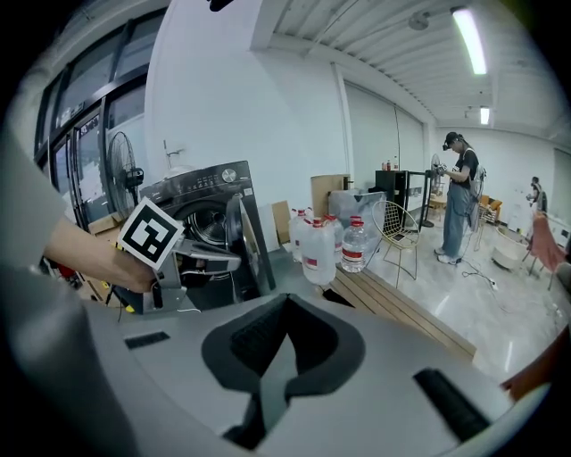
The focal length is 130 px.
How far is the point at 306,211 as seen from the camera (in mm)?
1334

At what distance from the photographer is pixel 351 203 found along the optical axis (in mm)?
1331

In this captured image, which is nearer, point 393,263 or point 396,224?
point 393,263

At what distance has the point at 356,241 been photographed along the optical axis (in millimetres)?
1155

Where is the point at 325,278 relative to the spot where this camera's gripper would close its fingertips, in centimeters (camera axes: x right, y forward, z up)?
(30.4, 91.1, -34.6)

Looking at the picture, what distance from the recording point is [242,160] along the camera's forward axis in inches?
49.66

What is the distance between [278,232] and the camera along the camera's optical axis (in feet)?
5.184

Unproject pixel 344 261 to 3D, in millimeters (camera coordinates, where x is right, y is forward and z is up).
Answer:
(556, 1240, -323)

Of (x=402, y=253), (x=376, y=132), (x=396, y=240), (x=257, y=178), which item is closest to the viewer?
(x=396, y=240)

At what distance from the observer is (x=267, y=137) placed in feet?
4.169

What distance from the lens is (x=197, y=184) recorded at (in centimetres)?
55.7

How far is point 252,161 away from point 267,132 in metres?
0.357

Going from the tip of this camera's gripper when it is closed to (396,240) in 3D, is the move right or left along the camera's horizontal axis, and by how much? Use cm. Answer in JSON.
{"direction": "right", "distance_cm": 103.3}

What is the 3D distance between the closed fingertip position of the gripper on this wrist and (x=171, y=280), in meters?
0.149

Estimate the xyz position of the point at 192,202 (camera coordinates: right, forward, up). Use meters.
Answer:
(-0.465, 0.570, 0.126)

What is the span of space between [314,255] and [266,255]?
366mm

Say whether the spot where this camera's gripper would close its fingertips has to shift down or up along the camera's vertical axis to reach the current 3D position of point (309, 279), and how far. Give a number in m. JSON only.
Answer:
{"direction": "down", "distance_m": 0.367}

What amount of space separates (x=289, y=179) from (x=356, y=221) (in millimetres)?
865

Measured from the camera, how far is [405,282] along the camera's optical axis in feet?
3.561

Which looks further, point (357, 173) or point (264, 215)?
point (357, 173)

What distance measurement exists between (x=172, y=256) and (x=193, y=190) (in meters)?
0.561

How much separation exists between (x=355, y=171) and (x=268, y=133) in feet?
4.945

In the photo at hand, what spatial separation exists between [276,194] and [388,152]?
2.559 m

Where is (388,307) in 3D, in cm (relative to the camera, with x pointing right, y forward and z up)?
(75.8, 78.7, -59.8)

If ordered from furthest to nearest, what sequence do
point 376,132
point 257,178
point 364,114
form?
point 376,132, point 364,114, point 257,178

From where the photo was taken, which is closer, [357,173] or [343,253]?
[343,253]

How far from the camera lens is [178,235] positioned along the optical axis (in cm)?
13.9
